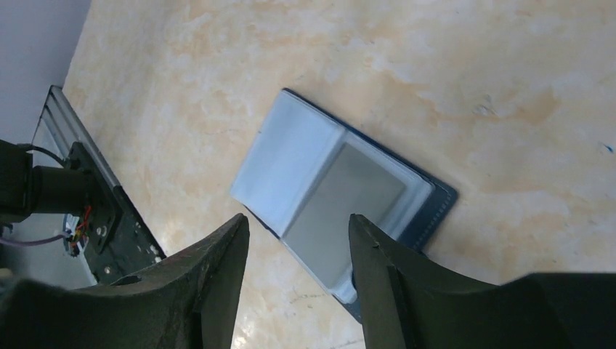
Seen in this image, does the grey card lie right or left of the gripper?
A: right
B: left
A
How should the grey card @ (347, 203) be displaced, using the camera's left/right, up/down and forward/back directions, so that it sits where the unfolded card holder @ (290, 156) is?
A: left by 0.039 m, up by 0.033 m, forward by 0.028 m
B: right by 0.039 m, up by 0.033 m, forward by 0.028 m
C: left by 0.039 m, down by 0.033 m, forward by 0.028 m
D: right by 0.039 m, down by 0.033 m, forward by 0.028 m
A
